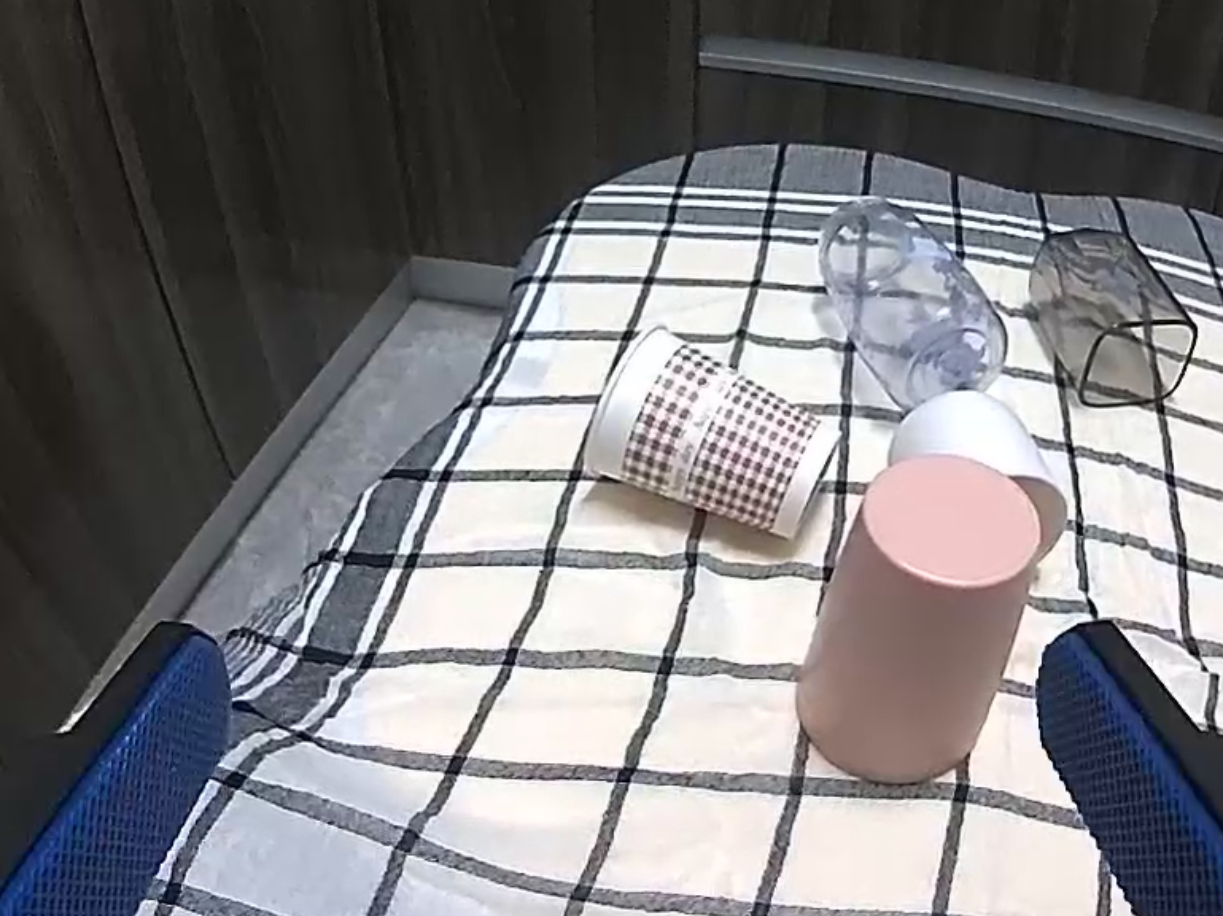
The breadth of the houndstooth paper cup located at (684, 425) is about 57 mm.
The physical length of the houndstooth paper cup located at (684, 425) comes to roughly 94 mm.
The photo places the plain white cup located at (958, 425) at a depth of 381 mm.
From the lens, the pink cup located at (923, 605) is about 271 mm away.
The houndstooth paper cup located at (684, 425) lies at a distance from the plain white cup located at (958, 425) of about 112 mm.
